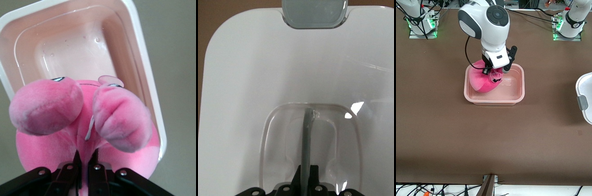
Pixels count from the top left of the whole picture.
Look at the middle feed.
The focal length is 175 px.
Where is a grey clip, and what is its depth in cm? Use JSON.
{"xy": [314, 13], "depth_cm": 16.3}
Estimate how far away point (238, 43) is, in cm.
16.6
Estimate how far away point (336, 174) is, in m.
0.164
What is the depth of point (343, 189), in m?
0.161
